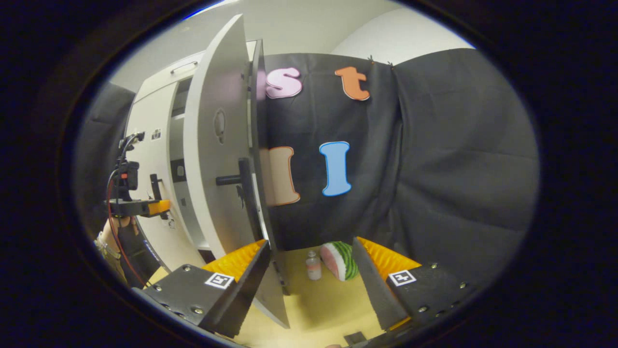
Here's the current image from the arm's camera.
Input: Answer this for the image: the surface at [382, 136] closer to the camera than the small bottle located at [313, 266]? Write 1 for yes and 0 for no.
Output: 0
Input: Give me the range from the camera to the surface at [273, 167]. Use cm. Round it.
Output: 58
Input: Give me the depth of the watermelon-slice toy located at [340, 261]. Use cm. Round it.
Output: 44
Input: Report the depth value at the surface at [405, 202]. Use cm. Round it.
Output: 64
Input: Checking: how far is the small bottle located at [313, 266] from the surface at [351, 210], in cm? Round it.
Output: 33
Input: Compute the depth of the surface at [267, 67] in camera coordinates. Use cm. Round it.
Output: 51
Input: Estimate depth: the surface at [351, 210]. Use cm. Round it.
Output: 68
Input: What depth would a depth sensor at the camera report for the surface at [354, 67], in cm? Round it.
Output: 59
